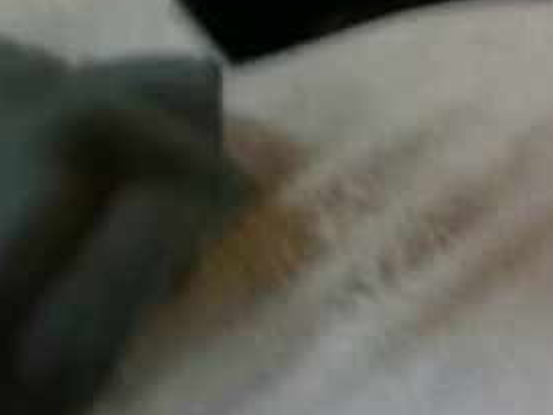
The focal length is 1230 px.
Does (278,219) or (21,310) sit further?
(278,219)

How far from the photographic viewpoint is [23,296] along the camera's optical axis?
42.1 cm

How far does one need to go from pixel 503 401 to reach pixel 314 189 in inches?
4.62

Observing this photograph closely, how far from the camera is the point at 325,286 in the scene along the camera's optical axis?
49.3 centimetres

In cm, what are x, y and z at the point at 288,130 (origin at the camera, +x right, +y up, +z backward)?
(0.5, 3.4, -54.2)

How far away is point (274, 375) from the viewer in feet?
1.507

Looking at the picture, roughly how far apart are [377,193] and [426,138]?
0.153 feet

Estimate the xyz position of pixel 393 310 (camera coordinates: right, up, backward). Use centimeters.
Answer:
(4.7, -4.2, -49.7)

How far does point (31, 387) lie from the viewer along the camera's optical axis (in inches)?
16.19

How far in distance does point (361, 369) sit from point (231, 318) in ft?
0.176

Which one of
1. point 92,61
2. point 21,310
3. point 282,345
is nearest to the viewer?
point 21,310

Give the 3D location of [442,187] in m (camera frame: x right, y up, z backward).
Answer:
(0.073, 0.009, -0.549)

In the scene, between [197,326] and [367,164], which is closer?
[197,326]

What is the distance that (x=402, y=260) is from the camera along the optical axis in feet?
1.688

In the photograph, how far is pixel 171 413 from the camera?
43.5cm

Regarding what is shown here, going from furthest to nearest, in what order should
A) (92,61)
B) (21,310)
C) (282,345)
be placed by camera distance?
(92,61), (282,345), (21,310)

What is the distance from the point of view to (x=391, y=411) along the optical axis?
46.6 centimetres

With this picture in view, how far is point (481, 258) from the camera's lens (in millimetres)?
529

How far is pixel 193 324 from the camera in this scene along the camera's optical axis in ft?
1.515

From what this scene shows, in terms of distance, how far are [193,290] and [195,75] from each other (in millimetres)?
97

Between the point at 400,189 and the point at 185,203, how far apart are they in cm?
10.9

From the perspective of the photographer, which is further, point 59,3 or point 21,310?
point 59,3

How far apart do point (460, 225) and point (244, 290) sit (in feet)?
0.367
